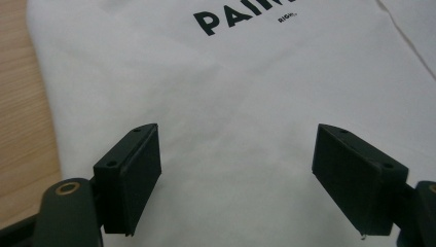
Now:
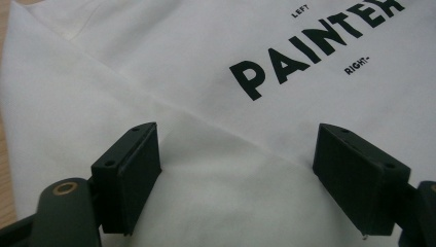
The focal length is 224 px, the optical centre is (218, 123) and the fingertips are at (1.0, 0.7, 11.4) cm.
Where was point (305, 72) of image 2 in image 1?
[249, 20]
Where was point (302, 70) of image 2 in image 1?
[247, 19]
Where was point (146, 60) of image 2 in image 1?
[134, 11]
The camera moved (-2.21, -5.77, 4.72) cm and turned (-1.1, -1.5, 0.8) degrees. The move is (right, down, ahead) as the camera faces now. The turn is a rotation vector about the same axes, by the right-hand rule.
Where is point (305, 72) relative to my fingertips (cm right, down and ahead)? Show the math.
In image 1: (249, 20)
Lens distortion: small
With the camera's turn undone = (249, 20) rotated by (1.1, 1.5, -0.8) degrees = (254, 14)
Shift in y = 14 - 72 = -58 px
Pixels from centre = 14 - 123 = -109 px
Depth = (focal length × move down - pixels from centre × move ahead) / shift = (224 × (-5.77) - (-109) × 4.72) / (-58) = (-1292.48 - (-514.48)) / (-58) = -778 / (-58) = 13.4 cm
Right of the camera = (x - centre x) × depth / focal length = (305 - 218) × 13.4 / 224 = 5.2 cm
Down from the camera = (y - centre y) × depth / focal length = (72 - 123) × 13.4 / 224 = -3.1 cm
From the fingertips = (right, down, depth) - fingertips = (5.2, -3.1, 13.4) - (1.0, 0.7, 11.4) = (4.2, -3.8, 2.0) cm
Between the fingers? no
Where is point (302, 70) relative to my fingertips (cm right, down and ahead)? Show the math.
In image 1: (247, 19)
Lens distortion: small
With the camera's turn undone = (247, 19) rotated by (1.1, 1.5, -0.8) degrees = (252, 13)
Shift in y = 13 - 70 = -57 px
Pixels from centre = 13 - 123 = -110 px
Depth = (focal length × move down - pixels from centre × move ahead) / shift = (224 × (-5.77) - (-110) × 4.72) / (-57) = (-1292.48 - (-519.2)) / (-57) = -773.28 / (-57) = 13.6 cm
Right of the camera = (x - centre x) × depth / focal length = (302 - 218) × 13.6 / 224 = 5.1 cm
Down from the camera = (y - centre y) × depth / focal length = (70 - 123) × 13.6 / 224 = -3.2 cm
From the fingertips = (right, down, depth) - fingertips = (5.1, -3.2, 13.6) - (1.0, 0.7, 11.4) = (4.1, -3.9, 2.2) cm
Between the fingers? no
